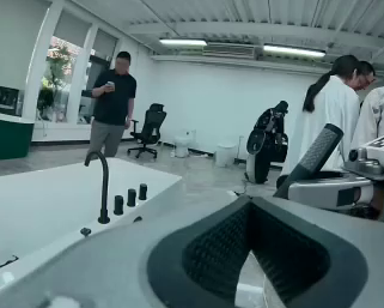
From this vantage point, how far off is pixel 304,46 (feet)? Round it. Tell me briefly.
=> Roughly 9 feet.
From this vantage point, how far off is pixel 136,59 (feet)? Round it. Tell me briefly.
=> Roughly 15 feet.
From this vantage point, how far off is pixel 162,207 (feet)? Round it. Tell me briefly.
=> Roughly 4 feet.
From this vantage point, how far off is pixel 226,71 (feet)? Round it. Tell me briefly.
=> Roughly 14 feet.
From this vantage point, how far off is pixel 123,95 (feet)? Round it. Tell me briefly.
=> Roughly 7 feet.
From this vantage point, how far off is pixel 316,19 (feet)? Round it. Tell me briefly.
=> Roughly 6 feet.
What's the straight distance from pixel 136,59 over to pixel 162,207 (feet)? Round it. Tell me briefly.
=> Looks like 15 feet.
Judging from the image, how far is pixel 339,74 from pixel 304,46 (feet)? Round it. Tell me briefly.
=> Close to 10 feet.
